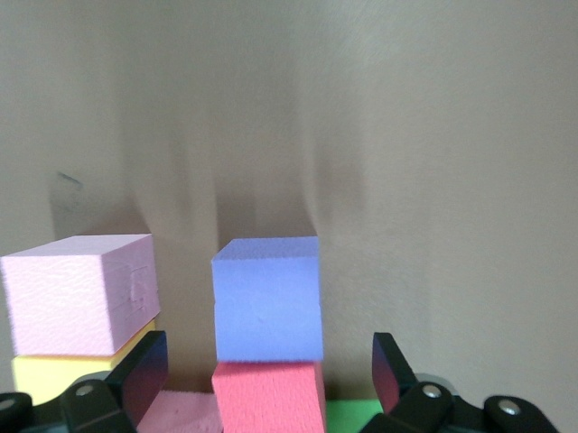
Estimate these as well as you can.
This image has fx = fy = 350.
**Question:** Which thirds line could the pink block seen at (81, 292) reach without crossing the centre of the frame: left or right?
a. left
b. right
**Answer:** a

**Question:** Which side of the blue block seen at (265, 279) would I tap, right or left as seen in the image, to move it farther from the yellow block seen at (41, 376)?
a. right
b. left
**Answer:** b

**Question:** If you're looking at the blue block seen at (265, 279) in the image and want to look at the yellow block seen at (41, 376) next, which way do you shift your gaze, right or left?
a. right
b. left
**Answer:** b

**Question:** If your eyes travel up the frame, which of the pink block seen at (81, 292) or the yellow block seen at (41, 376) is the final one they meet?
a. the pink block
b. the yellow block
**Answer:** a

